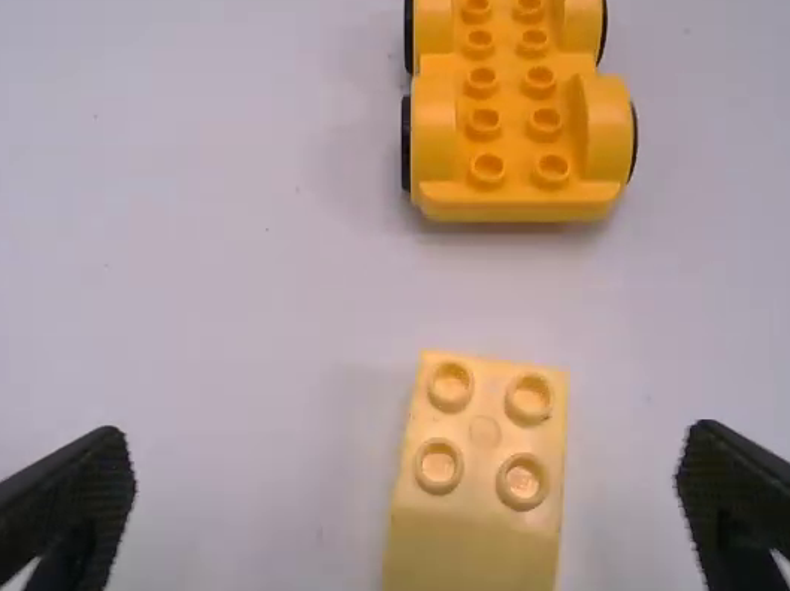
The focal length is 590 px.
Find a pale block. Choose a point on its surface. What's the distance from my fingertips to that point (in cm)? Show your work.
Where the fingertips would meet: at (407, 457), depth ≈ 9.5 cm
Pale block: at (481, 479), depth ≈ 10.0 cm
Forward = object depth − fingertip depth = 10.0 − 9.5 = 0.5 cm
Right of the fingertips ≈ 1.3 cm
Down from the fingertips ≈ 0.6 cm
Distance = √(forward² + right² + down²) = √(0.5² + 1.3² + 0.6²) = 1.5 cm
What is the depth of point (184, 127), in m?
0.188
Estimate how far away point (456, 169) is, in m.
0.149
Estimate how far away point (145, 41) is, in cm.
21.1
